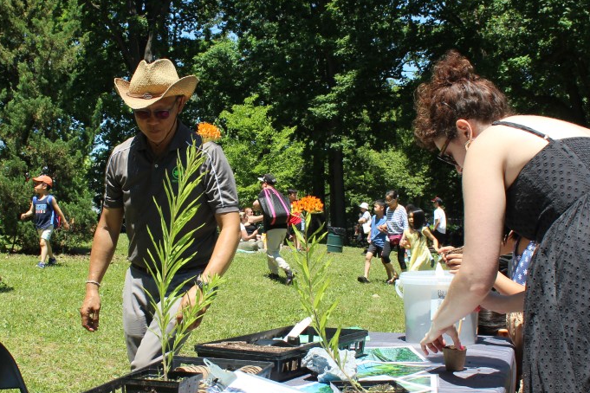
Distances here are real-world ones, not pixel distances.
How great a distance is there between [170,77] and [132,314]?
109 centimetres

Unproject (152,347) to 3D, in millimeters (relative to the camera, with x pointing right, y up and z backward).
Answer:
(-574, -610, -2891)

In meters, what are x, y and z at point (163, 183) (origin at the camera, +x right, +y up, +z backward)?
(-0.58, 0.06, -3.18)

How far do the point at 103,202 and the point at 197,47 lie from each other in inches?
1139

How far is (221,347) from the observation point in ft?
8.31

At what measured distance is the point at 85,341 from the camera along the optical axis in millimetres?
6623

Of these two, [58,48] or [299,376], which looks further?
[58,48]

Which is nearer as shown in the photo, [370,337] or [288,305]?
[370,337]

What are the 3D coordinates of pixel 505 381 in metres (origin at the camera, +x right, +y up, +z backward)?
(0.74, -0.65, -2.60)

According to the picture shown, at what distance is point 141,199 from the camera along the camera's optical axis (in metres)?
3.25

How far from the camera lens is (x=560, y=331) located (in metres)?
1.99

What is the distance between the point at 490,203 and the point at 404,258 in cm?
1407

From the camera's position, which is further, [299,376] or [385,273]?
[385,273]

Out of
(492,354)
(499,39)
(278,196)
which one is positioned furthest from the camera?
(499,39)

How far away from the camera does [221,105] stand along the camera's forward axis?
30.2m

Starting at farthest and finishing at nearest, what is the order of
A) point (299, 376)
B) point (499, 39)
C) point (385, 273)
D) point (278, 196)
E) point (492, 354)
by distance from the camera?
point (499, 39)
point (385, 273)
point (278, 196)
point (492, 354)
point (299, 376)

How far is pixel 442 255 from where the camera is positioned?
2917 mm

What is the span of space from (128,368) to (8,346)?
120 cm

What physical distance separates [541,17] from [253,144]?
10.7 metres

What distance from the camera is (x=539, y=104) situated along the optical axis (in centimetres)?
2503

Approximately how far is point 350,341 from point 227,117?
81.5 feet

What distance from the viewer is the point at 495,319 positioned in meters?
3.81

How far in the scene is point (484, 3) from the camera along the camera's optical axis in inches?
932
